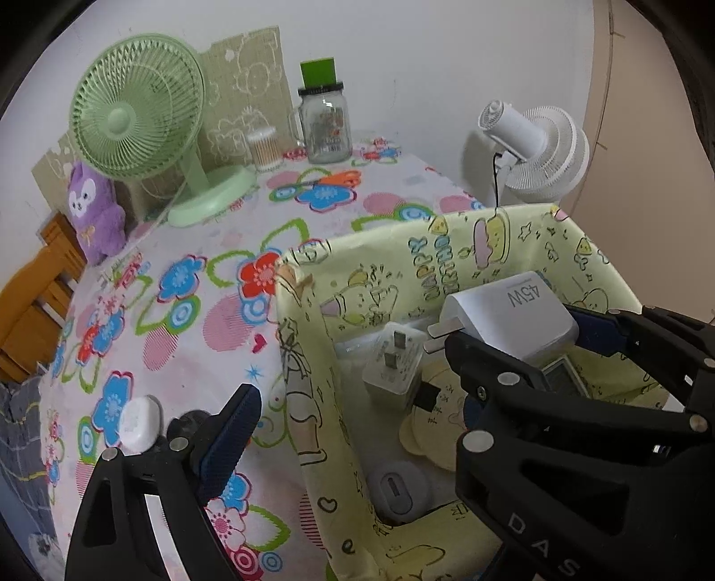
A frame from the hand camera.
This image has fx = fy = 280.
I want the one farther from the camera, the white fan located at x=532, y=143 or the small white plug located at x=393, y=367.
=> The white fan.
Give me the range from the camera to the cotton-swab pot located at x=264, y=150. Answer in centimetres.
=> Approximately 40.1 cm.
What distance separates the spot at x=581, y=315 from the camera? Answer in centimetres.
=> Approximately 9.9 cm.
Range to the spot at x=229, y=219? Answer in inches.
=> Approximately 13.6 in.
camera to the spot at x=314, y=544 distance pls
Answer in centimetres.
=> Approximately 12.9 cm.
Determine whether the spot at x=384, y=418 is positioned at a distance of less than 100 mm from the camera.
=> No.
